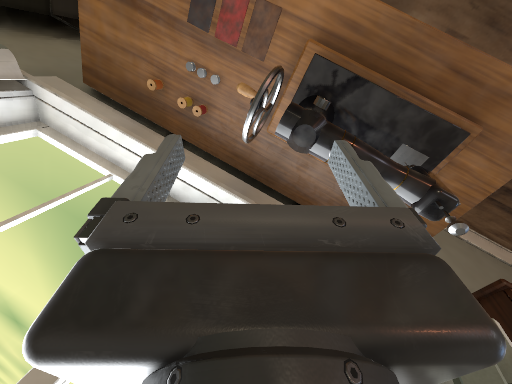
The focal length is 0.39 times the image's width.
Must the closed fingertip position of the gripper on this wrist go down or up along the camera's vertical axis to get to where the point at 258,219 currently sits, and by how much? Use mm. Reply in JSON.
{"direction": "down", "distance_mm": 42}

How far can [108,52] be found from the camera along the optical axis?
71.0cm

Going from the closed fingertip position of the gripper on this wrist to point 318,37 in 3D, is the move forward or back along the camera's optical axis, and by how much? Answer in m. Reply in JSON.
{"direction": "forward", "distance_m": 0.360}

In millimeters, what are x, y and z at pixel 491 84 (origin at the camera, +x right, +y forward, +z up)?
(516, 466, 236)

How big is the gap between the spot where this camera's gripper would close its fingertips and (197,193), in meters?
0.521

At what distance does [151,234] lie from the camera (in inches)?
2.61

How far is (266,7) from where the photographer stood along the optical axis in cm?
52.1

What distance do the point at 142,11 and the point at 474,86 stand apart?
880 millimetres

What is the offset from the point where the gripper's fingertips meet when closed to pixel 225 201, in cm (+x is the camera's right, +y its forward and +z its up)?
(-9.2, 47.1, -6.0)

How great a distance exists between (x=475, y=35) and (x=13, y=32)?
6.862 feet

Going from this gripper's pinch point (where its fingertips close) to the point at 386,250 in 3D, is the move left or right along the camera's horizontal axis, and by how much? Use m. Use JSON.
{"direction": "right", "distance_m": 0.040}

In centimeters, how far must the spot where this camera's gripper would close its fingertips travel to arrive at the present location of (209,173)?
56.2

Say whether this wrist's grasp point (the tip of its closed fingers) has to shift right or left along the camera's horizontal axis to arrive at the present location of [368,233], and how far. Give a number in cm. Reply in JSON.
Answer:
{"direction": "right", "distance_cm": 3.6}

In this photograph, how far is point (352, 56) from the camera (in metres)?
0.517

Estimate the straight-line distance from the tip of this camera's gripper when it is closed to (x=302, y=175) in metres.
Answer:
0.561

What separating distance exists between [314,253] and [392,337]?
25 millimetres

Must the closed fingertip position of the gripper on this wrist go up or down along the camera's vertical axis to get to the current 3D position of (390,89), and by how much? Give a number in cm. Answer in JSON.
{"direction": "up", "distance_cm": 19.9}

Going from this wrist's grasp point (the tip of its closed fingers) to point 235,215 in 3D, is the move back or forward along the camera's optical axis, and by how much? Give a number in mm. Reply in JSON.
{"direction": "back", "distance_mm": 86}

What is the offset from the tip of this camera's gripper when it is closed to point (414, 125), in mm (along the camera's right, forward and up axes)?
(365, 331, 122)

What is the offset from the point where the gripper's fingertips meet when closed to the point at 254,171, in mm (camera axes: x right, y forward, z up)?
(-7, 588, 40)
